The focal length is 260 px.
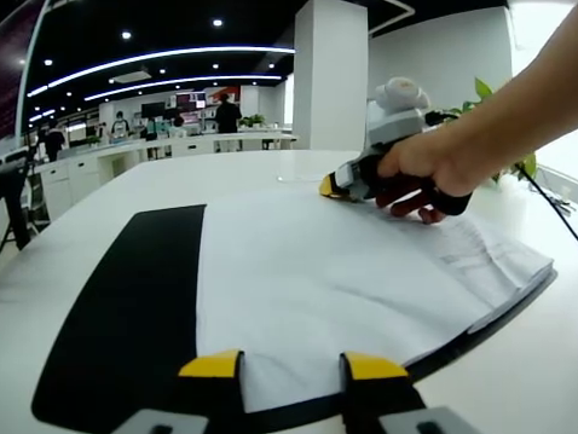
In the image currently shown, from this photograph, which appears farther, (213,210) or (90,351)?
(213,210)

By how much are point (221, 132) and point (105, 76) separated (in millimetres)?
3663

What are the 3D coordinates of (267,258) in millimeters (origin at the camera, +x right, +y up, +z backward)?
(-18, -34, -212)

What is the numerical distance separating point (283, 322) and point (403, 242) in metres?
0.148

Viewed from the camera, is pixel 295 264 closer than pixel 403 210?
Yes

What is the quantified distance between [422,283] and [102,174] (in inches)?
105.06

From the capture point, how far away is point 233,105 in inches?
165.09

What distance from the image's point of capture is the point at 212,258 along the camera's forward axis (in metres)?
0.213

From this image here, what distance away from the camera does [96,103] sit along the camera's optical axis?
4.828 metres

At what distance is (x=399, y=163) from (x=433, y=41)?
344.6 cm

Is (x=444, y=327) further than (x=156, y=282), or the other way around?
(x=156, y=282)

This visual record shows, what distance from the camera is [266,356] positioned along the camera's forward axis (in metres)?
0.117

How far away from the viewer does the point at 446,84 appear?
2246 mm

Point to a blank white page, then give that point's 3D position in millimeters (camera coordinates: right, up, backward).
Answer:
[300, 264], at (9, -37, -200)

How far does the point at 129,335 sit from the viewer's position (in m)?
0.123

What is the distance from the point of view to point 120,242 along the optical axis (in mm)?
243

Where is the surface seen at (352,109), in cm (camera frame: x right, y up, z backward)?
(74.6, 129.5, -278.5)

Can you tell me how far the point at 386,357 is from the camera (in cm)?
11.1
